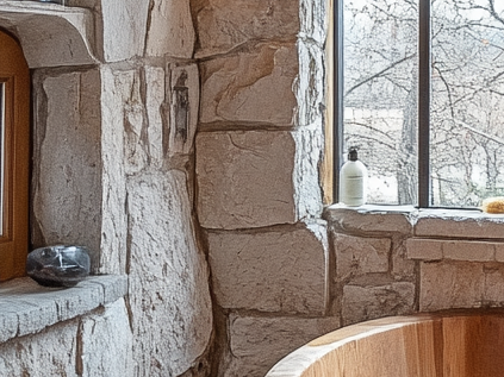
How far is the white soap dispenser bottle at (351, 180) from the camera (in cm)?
307.4
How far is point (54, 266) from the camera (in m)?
2.242
